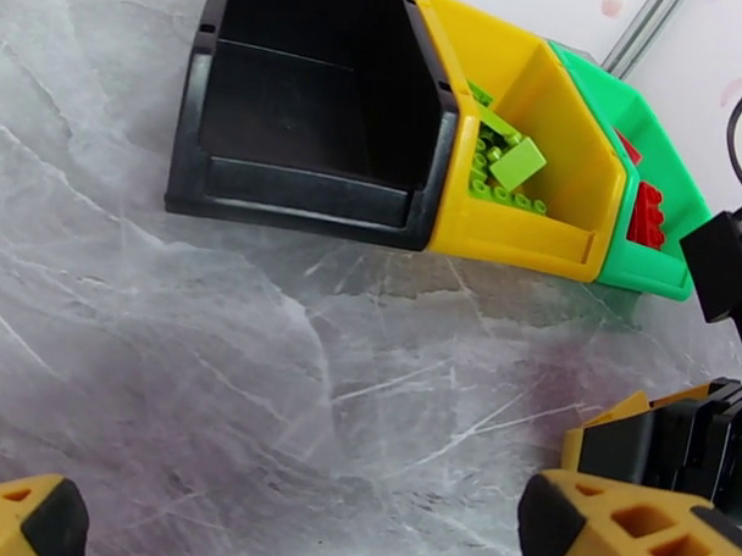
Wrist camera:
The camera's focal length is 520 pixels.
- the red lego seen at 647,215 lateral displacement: Right by 0.252 meters
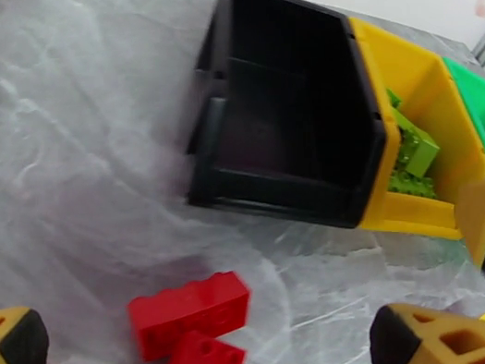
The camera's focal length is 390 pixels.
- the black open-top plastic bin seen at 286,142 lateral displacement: Right by 0.060 meters
